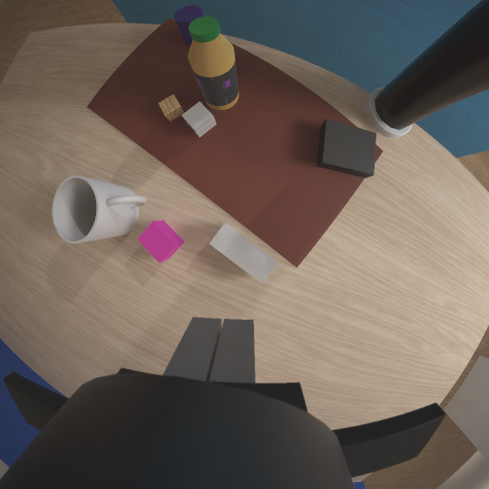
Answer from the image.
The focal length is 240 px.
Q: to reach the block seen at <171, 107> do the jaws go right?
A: No
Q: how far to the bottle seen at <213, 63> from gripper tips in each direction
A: Left: 28 mm, then up: 219 mm, then forward: 141 mm
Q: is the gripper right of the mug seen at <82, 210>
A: Yes
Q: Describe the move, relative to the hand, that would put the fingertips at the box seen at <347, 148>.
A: Right: 148 mm, then up: 145 mm, then forward: 227 mm
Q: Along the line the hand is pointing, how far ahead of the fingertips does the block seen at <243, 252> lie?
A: 217 mm
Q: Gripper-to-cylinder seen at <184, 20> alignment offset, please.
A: Left: 87 mm, then up: 358 mm
